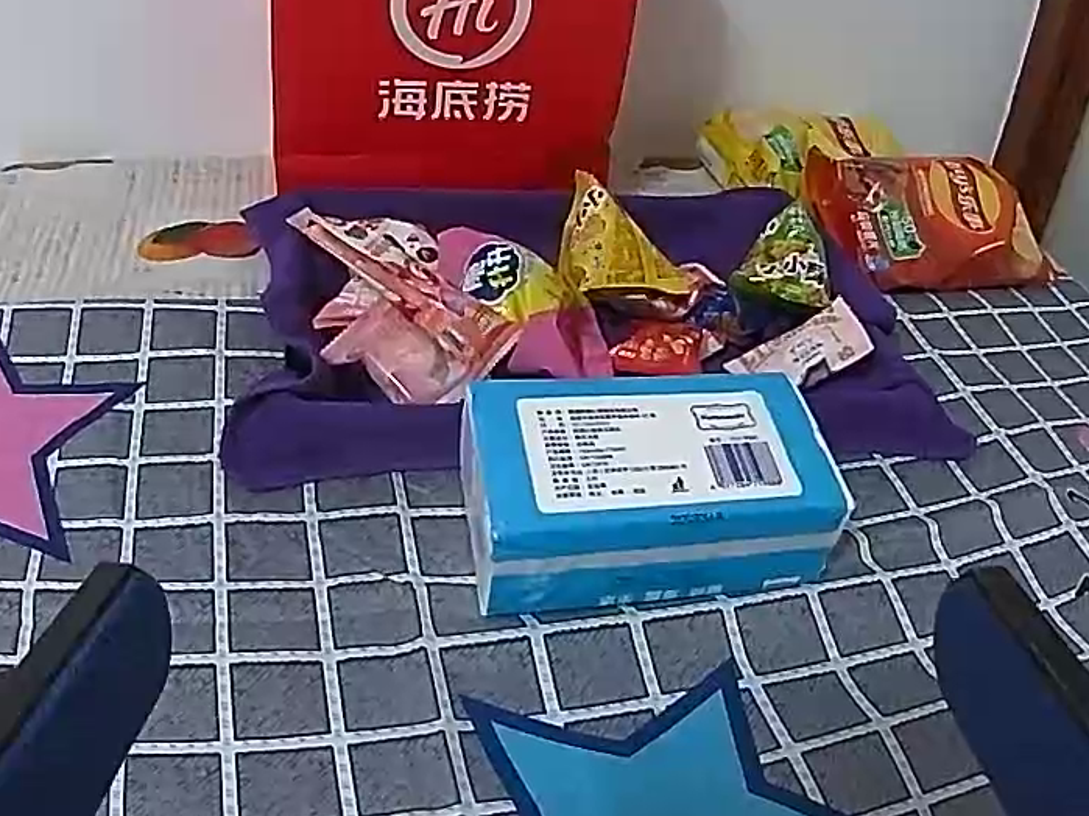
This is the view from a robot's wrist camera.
### The purple towel @ [313, 421] doesn't move. Which way, right or left, does the blue package need to travel in the image to reach it?
Options: right | left
left

### Starting from the blue package, which way in the image do you go to reach the yellow snack packet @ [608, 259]: up or down?
Options: up | down
up

### Answer right or left: where is the yellow snack packet relative to the purple towel @ [313, 421] in the photo?
Options: right | left
right

### Is the blue package too wide to be grasped by fingers that can open only to 0.2 meters?
Options: Yes | No
No

### Which vertical direction in the frame gets the yellow snack packet over to the purple towel @ [313, 421]?
Options: up | down
down

